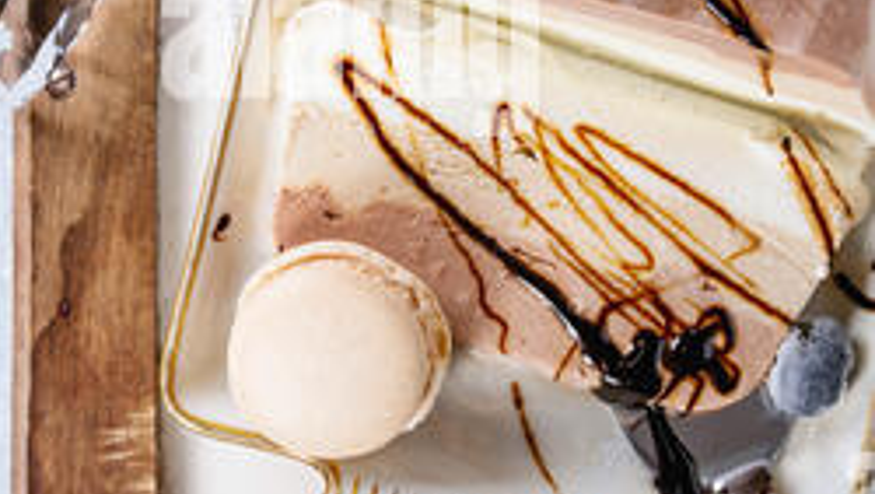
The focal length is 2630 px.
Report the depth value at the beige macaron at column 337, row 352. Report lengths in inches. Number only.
20

